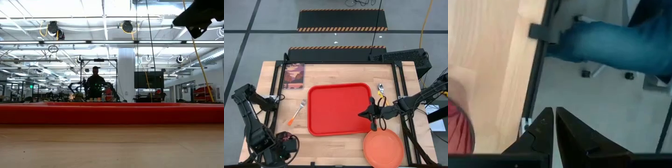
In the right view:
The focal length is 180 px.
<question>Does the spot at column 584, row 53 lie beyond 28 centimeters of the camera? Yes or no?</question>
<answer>yes</answer>
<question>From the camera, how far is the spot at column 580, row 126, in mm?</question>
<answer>Roughly 77 millimeters from the viewpoint.</answer>
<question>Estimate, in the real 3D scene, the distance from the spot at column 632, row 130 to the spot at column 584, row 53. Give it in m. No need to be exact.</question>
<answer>I get 1.21 meters.</answer>
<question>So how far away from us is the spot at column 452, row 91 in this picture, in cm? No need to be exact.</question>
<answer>It's roughly 28 centimeters from the lens.</answer>
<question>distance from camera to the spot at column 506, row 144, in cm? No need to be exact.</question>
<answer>I'd estimate 34 centimeters.</answer>
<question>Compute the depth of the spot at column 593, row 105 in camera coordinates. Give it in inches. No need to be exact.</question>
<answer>About 54 inches from the camera.</answer>
